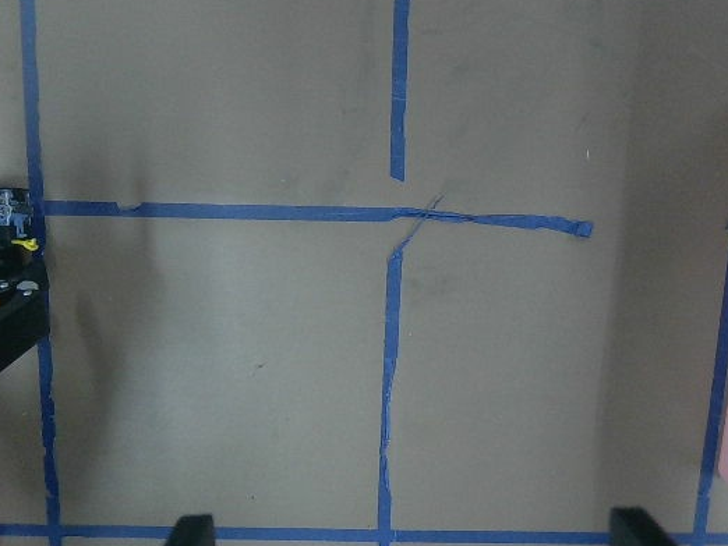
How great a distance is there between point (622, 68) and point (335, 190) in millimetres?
207

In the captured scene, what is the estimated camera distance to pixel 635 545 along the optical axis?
13.0 centimetres

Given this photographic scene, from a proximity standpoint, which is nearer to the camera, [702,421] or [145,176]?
[145,176]

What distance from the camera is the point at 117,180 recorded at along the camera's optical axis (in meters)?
0.439

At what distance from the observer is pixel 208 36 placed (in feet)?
1.401

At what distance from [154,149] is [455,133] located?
0.665 feet

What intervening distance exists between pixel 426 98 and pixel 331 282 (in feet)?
0.457

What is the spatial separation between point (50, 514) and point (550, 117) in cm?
45.7

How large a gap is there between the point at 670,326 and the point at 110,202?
1.311 ft

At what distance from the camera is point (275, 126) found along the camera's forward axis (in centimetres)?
43.6

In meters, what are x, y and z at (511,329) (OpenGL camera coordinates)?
(0.104, -0.040, -0.458)

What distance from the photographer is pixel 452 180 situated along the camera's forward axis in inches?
17.44

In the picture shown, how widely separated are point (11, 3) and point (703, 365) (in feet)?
1.748

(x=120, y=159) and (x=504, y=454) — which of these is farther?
(x=504, y=454)

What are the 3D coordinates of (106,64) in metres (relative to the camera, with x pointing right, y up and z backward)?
(-0.169, 0.137, -0.429)

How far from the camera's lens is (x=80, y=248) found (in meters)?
0.445

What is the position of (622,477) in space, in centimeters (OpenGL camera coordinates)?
(19.1, -15.1, -47.5)

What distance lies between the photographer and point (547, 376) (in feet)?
1.521

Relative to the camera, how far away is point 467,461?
0.471 m

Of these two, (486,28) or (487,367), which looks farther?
(487,367)

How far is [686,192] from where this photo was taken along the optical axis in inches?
17.62
